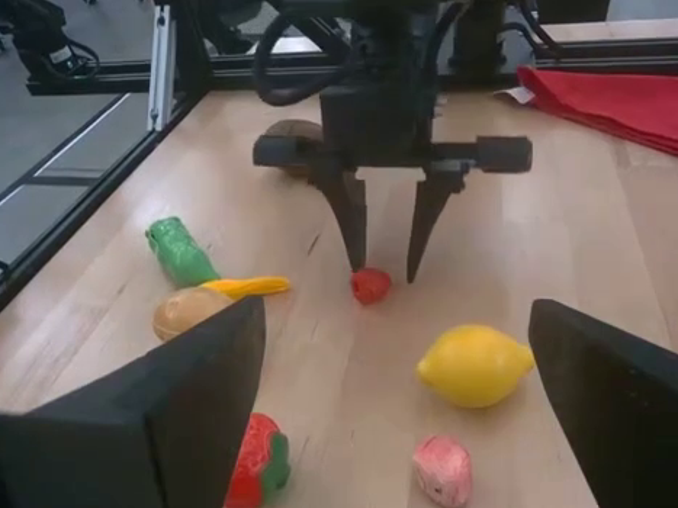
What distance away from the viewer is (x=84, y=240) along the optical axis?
42.5 centimetres

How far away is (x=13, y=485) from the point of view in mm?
40

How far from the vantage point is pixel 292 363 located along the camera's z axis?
0.298m

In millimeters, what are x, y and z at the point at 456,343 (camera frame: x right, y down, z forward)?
(62, 47, 245)

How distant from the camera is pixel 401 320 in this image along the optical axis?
311 millimetres

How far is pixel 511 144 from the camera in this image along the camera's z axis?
0.275 metres

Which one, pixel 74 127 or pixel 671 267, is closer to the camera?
pixel 671 267

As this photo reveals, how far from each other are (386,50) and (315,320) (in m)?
0.176

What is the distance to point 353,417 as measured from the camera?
265 millimetres

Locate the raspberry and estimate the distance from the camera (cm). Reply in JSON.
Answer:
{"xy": [372, 286], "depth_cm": 31.7}

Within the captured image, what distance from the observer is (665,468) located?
66 mm

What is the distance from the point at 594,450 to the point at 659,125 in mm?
441

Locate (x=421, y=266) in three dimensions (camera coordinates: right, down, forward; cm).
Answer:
(6.1, 0.9, 34.4)

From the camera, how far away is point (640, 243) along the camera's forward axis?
0.329m

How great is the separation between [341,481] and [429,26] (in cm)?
26.1

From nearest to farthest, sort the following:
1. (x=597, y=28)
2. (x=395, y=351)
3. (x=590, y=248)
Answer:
(x=395, y=351)
(x=590, y=248)
(x=597, y=28)

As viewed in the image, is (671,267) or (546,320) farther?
(671,267)

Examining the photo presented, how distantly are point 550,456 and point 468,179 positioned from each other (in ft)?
0.808
